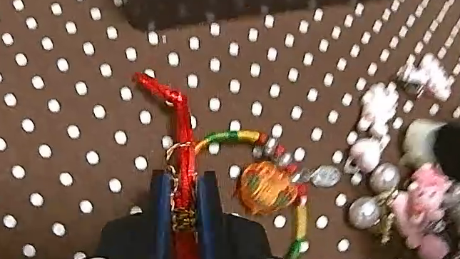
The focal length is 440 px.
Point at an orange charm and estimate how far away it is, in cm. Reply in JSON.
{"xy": [266, 190], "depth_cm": 14.3}
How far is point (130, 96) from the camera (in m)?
0.160
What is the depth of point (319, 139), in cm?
16.2
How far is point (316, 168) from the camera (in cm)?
15.5
